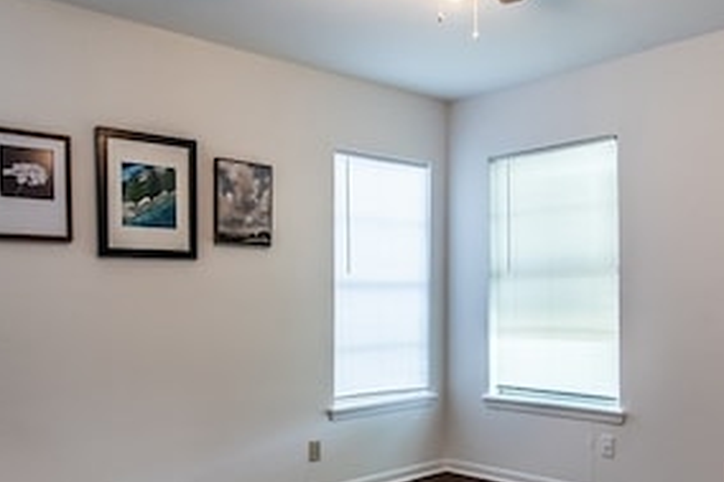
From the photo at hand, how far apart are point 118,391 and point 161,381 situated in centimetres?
22

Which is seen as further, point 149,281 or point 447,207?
point 447,207

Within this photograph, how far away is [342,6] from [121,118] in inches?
46.2

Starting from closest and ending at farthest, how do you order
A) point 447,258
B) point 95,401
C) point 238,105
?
1. point 95,401
2. point 238,105
3. point 447,258

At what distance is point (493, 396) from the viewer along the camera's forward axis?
4794mm

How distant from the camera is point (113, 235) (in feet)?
11.9

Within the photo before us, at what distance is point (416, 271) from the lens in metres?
4.98

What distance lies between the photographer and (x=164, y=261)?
3.81 metres

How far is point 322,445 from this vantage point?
4.35 metres

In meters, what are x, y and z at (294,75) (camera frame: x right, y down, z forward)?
(-0.37, -0.92, 4.39)

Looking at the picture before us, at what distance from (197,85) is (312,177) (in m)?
0.83

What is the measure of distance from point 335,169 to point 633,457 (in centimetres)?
239

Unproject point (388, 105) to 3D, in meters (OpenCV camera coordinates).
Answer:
(0.18, -0.83, 4.85)

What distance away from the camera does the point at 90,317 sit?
3.53 m

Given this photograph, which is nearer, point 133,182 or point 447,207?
point 133,182

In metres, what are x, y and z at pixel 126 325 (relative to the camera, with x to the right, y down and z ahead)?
(-1.12, 0.41, 3.65)

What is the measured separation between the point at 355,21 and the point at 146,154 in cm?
119

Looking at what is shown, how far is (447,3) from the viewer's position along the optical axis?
11.4 ft

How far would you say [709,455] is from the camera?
372cm

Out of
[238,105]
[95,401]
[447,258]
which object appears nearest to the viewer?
[95,401]

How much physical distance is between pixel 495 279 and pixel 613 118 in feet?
4.09

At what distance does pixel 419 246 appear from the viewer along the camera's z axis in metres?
5.02

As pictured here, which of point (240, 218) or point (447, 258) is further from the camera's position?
point (447, 258)
